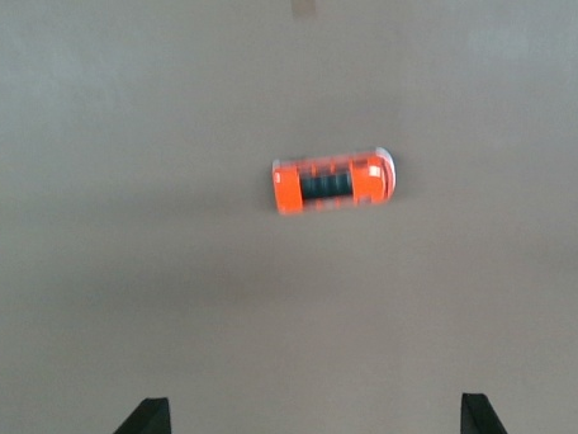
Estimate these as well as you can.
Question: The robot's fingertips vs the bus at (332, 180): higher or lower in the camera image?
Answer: Lower.

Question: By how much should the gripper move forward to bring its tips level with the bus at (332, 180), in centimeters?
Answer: About 32.5 centimeters.

